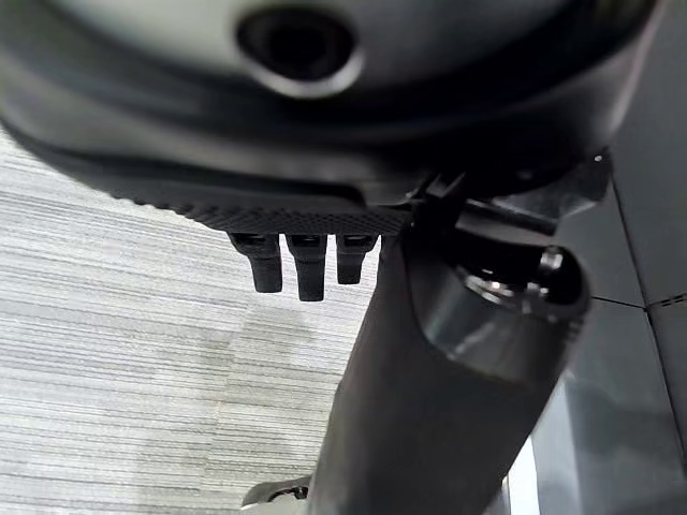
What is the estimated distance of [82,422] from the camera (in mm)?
486

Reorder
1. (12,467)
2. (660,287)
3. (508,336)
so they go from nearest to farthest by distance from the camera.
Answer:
(508,336)
(12,467)
(660,287)

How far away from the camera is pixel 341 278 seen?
6.53 inches

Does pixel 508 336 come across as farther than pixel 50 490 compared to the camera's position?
No

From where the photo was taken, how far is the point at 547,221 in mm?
75

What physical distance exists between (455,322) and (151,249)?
2.081 ft

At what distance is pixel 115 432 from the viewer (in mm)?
492

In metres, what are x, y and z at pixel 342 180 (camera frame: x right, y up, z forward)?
(-0.003, 0.018, 0.064)

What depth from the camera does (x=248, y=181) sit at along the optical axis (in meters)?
0.066

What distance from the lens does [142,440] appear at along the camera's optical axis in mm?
498

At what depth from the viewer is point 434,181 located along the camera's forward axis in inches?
2.70

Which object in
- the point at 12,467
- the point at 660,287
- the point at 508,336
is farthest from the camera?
the point at 660,287

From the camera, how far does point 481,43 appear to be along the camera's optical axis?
1.84 inches

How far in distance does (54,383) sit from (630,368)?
2.983 feet

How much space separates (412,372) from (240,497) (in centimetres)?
57.3

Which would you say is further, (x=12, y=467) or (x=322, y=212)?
(x=12, y=467)

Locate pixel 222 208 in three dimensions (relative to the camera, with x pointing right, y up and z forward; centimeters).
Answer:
(-3.1, 1.4, 7.4)

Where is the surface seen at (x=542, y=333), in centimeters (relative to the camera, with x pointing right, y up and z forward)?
(3.7, -1.2, 6.6)

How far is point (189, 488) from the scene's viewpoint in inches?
19.56

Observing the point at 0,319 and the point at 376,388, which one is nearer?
the point at 376,388

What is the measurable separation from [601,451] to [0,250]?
0.983 metres

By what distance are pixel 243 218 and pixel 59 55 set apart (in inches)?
1.60

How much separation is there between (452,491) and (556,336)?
0.049 metres
